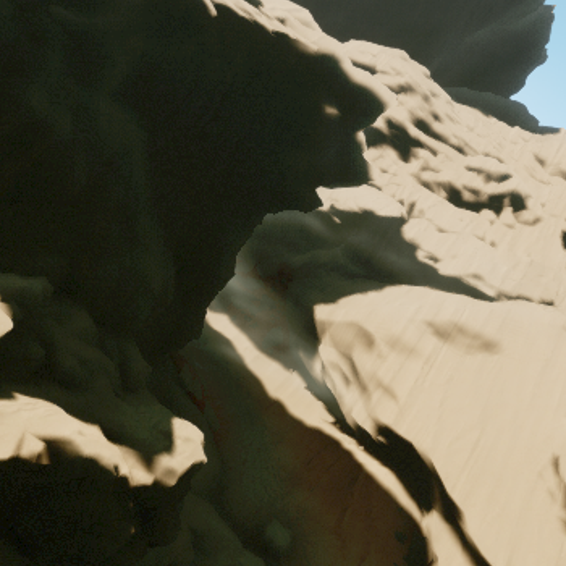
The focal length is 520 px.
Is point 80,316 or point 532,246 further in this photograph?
point 532,246

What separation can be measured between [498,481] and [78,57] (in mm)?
23620

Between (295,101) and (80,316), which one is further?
(295,101)

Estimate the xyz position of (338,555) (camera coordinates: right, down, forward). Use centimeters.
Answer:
(269, 1225, 2373)

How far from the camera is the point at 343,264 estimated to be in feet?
153

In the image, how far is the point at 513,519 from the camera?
21945mm

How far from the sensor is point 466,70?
72.9 m

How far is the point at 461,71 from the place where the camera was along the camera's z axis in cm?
7296

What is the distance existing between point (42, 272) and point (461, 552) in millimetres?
20866

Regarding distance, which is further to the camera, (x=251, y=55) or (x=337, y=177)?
(x=337, y=177)

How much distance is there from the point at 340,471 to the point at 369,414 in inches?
139

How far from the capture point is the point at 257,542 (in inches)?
890

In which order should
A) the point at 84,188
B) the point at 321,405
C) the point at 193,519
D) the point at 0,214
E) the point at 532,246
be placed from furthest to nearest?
the point at 532,246
the point at 321,405
the point at 193,519
the point at 84,188
the point at 0,214

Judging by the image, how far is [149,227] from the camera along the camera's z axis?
18.3m

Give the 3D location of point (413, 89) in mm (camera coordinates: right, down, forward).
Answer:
(12295, -18034, 46240)

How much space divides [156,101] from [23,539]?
572 inches

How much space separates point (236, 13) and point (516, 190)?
97.2 ft

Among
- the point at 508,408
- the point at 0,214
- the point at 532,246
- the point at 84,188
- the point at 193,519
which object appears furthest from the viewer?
the point at 532,246

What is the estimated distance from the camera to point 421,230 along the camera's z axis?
37304 mm

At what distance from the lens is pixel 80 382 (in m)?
13.3

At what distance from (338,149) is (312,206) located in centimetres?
291

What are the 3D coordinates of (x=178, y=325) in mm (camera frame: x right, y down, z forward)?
(-4123, 1726, 22326)

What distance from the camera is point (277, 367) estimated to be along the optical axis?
3494 cm
